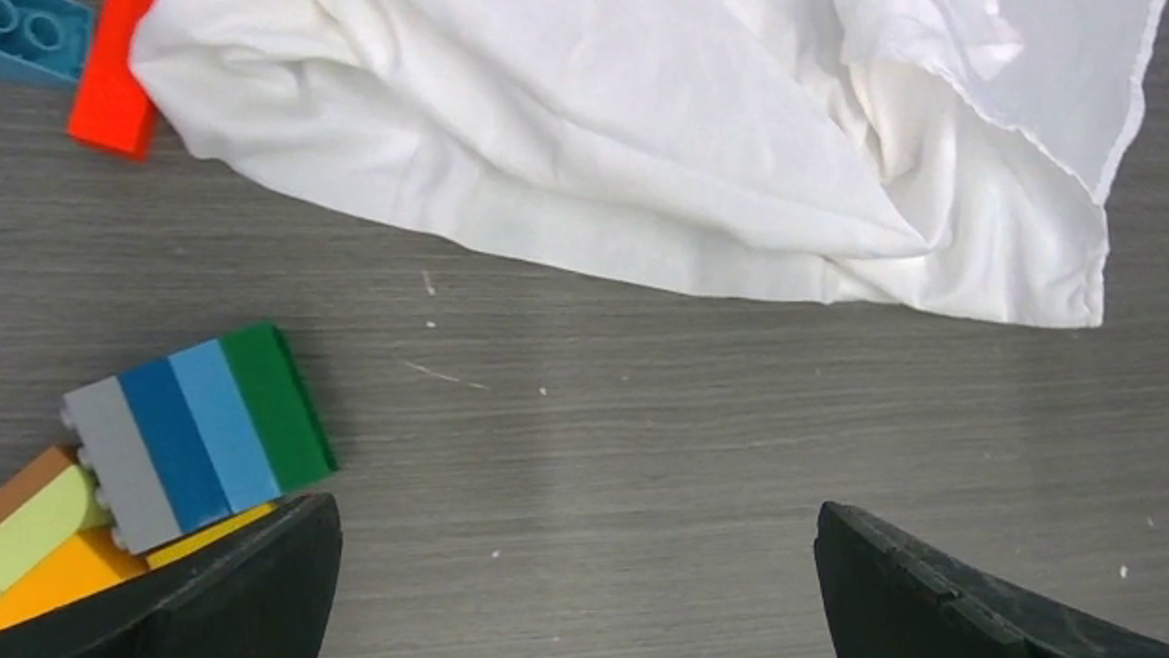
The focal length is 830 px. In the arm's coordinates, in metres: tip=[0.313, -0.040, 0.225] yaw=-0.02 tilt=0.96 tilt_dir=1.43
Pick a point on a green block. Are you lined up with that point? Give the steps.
Green block: at (254, 346)
Spot straight below the gripper: (492, 489)
Offset right in the picture ~ -0.093 m
Offset up in the picture ~ 0.054 m
Picture right, in the arm's axes = (cos(yaw), sin(yaw)) = (cos(-0.02), sin(-0.02)) = (1.000, -0.020)
Picture up, in the arm's axes = (-sin(yaw), cos(yaw)) = (0.020, 1.000)
Move = offset right * picture right + offset up * picture up = -0.093 * (1.000, -0.020) + 0.054 * (0.020, 1.000) = (-0.092, 0.056) m
Goal = tip + move = (0.313, -0.040) + (-0.092, 0.056) = (0.221, 0.016) m
Distance to move = sqrt((-0.092)**2 + 0.056**2) = 0.108 m
Lined up (within 0.02 m)? 0.108 >= 0.02, so no
